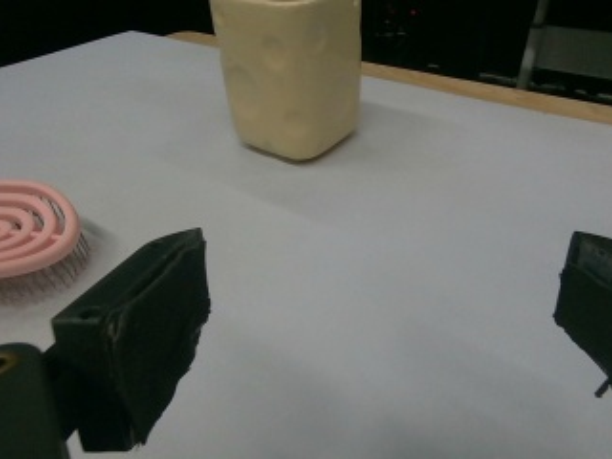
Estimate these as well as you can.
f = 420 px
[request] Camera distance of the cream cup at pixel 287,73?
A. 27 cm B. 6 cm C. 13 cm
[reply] A
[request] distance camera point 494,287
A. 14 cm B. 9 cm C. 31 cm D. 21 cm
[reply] D
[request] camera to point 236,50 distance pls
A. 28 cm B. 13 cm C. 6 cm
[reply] A
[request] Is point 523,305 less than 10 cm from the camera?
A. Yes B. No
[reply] B
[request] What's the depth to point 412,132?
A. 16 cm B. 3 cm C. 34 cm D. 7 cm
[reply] C
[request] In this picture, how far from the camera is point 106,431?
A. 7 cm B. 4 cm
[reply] A
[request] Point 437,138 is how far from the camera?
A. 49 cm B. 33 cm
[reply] B
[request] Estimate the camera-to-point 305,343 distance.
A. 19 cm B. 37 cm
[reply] A
